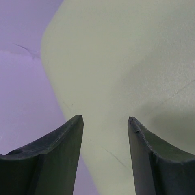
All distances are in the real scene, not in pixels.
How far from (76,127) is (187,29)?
0.465ft

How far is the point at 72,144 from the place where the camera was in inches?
4.34

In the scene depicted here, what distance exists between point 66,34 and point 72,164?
0.236 meters

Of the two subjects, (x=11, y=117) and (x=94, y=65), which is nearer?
(x=94, y=65)

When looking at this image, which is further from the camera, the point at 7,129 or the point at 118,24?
the point at 7,129

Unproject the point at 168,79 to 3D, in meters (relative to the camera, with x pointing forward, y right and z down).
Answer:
(0.180, 0.075, -0.020)

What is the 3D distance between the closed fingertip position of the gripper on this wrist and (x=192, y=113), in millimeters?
88

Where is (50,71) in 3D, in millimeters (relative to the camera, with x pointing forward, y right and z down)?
(327, -83, -47)

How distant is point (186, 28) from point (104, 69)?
111mm

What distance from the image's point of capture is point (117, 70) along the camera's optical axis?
0.738 feet

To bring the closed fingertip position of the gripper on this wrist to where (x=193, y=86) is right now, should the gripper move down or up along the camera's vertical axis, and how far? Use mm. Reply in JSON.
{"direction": "up", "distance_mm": 29}

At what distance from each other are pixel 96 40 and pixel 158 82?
11.0 centimetres

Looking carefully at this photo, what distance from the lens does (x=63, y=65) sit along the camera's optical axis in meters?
0.301

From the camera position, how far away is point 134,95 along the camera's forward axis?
0.686 feet

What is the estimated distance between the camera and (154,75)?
0.191 meters

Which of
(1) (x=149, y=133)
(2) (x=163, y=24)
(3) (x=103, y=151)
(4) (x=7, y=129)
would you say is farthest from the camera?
(4) (x=7, y=129)

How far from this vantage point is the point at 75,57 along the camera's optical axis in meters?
0.279

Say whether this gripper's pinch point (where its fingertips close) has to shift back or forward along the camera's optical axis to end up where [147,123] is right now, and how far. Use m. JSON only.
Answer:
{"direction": "forward", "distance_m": 0.049}

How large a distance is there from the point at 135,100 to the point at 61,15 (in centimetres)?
20.0

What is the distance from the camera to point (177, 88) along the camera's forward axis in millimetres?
174

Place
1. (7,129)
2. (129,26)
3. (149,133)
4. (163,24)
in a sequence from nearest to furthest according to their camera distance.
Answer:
(149,133) → (163,24) → (129,26) → (7,129)

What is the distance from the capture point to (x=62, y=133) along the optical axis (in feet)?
0.335

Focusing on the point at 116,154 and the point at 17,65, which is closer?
the point at 116,154

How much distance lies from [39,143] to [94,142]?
0.585ft

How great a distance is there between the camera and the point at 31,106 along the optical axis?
1.582 feet

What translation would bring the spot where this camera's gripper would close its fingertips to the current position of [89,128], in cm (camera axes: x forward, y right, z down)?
(11.6, -1.8, 2.7)

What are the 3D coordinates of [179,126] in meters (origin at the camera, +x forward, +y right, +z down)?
(0.173, 0.084, 0.030)
